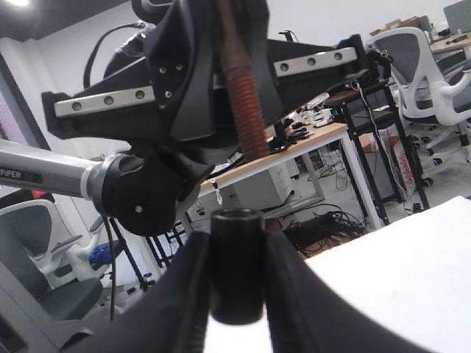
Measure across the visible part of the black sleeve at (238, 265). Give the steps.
True span ≈ 3.4 cm
Edge pixels: (238, 208), (238, 324)
Apparent span = 324 - 208 = 116 px
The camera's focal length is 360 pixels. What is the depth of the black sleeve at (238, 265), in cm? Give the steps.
Distance = focal length · true span / apparent span = 360 · 3.4 / 116 = 10.6 cm
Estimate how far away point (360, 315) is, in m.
0.073
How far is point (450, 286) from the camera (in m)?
0.500
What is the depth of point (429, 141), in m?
2.926
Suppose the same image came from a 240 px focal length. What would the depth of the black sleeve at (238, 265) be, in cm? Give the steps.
Distance = focal length · true span / apparent span = 240 · 3.4 / 116 = 7.0 cm
